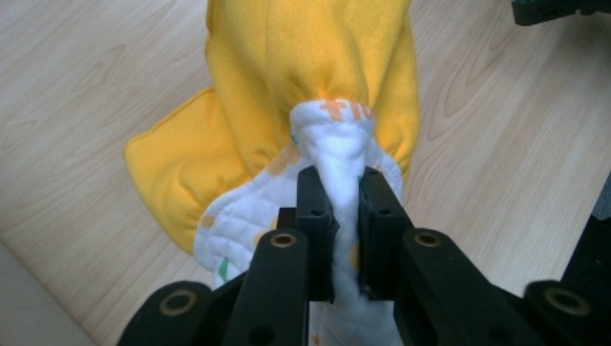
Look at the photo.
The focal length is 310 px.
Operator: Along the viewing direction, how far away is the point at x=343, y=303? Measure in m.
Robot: Estimated at 0.083 meters.
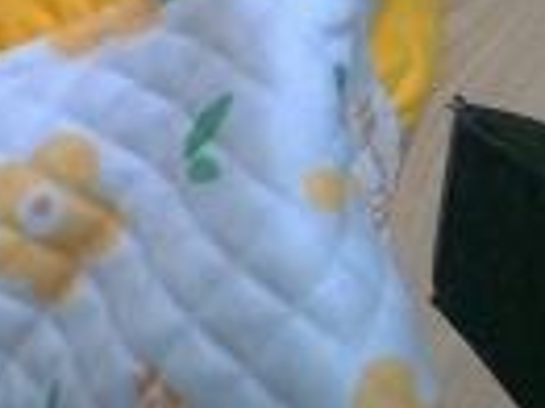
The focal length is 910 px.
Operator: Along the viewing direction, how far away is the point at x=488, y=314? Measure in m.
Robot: Estimated at 0.103 meters.
